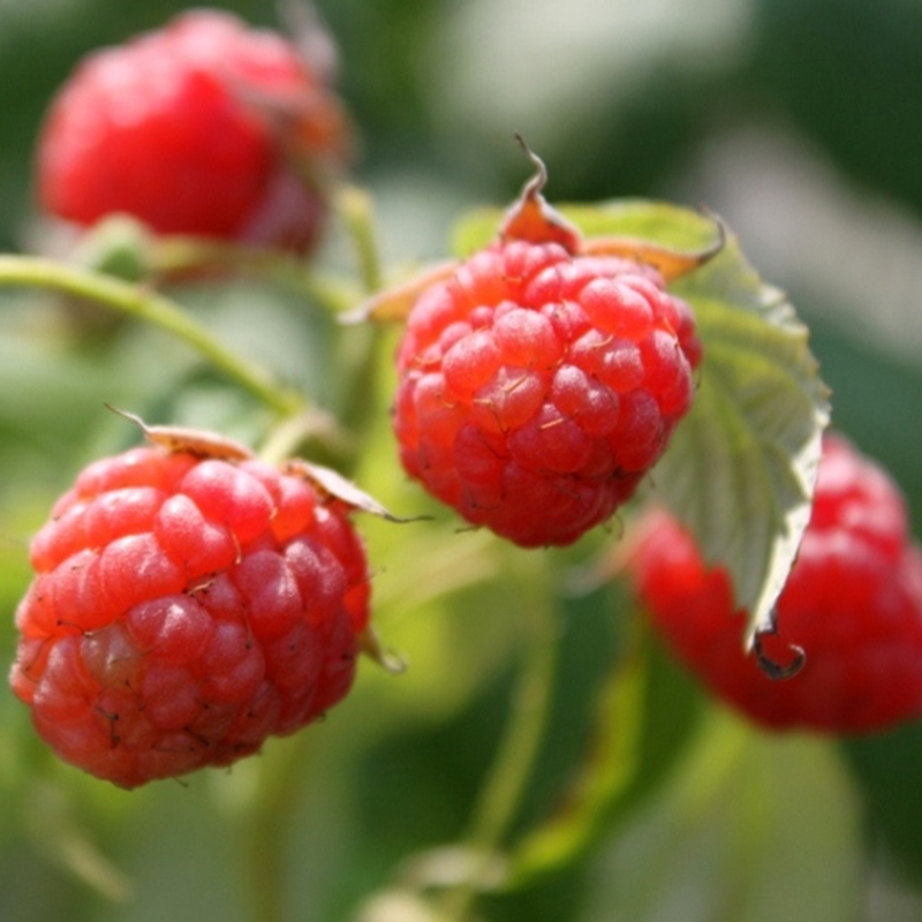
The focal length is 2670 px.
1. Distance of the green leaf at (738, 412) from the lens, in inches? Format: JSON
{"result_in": 6.3}
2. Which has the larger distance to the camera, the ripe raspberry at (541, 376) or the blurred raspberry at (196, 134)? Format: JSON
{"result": "blurred raspberry"}
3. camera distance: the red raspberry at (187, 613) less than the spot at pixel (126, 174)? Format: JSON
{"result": true}
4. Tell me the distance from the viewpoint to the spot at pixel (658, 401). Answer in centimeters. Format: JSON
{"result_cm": 14.5}
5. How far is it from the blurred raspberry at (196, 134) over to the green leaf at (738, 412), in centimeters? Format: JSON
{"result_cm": 5.7}
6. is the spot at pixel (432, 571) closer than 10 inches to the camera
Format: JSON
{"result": true}
